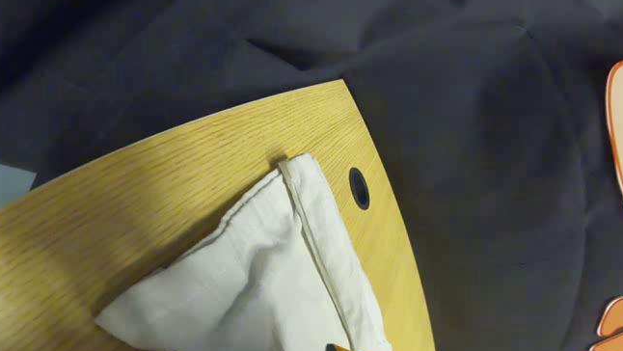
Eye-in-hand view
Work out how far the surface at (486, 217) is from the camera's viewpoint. 44.4 cm.
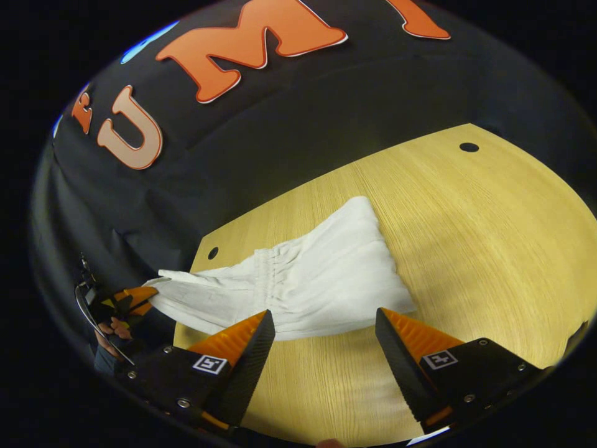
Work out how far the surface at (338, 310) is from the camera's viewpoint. 24.1 cm.
